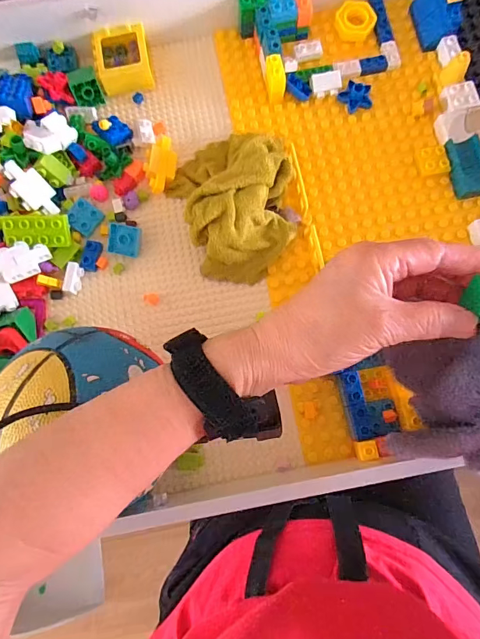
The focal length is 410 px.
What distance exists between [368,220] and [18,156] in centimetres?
38.2

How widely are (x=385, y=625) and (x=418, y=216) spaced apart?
14.76 inches

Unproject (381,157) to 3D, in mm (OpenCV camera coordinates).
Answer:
(160, -183, 464)

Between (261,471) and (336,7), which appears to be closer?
(261,471)

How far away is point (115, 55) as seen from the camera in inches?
19.42

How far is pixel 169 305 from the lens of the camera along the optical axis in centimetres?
43.5

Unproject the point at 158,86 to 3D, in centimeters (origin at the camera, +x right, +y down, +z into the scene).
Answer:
(-9.8, -28.2, 49.9)

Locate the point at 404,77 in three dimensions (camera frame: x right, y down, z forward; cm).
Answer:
(19.4, -28.6, 48.7)

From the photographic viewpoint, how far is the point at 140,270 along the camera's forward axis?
443 mm

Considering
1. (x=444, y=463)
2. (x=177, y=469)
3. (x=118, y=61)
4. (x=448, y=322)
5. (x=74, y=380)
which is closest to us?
(x=448, y=322)

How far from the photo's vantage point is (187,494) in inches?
15.01

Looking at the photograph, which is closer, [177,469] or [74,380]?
[74,380]

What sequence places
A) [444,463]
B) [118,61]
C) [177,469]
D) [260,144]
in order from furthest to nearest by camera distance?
[118,61], [260,144], [177,469], [444,463]

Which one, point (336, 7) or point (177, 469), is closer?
point (177, 469)

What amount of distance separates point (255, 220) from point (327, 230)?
87 millimetres

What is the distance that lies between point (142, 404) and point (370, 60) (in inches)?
19.10

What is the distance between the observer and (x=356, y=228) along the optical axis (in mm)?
449

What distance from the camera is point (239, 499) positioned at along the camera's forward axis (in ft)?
1.11

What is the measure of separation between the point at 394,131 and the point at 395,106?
0.106ft

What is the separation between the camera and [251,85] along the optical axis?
0.49 m

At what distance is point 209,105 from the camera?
0.49m

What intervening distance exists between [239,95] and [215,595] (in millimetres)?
525

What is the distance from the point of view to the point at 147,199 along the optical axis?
18.00 inches
